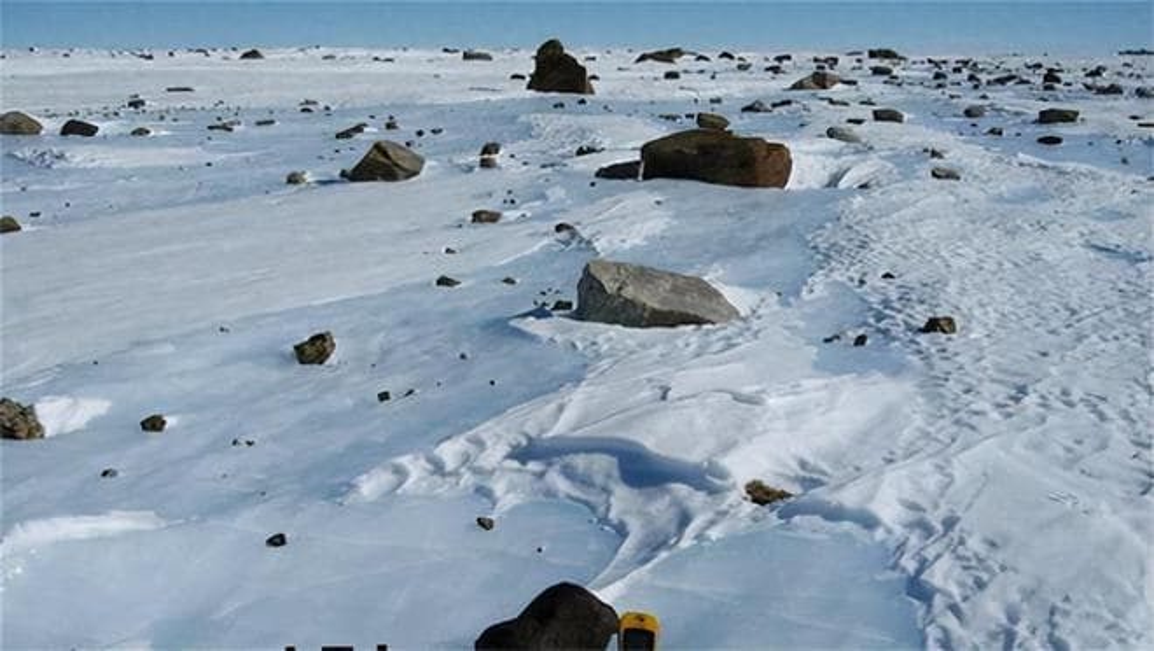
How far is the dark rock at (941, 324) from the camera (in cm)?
727.7
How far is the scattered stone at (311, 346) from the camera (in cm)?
712.9
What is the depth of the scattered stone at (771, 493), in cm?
503.1
